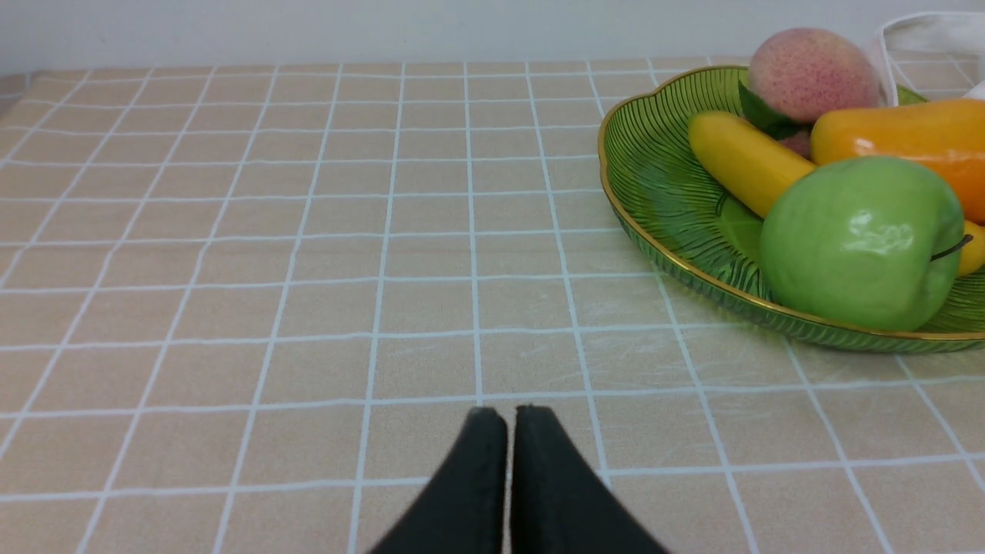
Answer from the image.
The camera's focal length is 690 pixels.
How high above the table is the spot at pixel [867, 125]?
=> 5.2 cm
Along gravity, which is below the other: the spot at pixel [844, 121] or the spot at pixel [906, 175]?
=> the spot at pixel [844, 121]
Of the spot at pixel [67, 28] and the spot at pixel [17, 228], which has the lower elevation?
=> the spot at pixel [17, 228]
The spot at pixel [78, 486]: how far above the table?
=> 0.0 cm
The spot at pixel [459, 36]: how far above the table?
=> 1.9 cm
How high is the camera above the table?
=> 21.5 cm
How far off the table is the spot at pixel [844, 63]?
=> 5.8 cm
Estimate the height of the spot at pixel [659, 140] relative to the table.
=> 1.6 cm
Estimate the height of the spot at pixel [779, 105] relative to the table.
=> 3.5 cm
